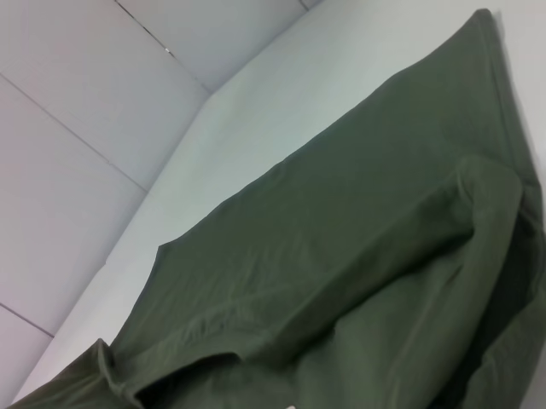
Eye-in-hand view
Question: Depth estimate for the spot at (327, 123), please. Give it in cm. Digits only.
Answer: 60.8

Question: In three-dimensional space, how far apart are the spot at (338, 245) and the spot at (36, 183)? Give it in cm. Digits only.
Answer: 83.5

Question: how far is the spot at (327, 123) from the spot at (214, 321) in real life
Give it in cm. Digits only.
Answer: 27.0

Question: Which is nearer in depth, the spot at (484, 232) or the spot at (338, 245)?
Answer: spot at (484, 232)

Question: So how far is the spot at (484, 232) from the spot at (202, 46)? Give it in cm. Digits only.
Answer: 116.3

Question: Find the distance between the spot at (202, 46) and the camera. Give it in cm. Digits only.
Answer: 133.4

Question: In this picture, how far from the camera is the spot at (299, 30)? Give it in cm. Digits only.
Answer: 109.4

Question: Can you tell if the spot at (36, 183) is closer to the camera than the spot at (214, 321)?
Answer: no

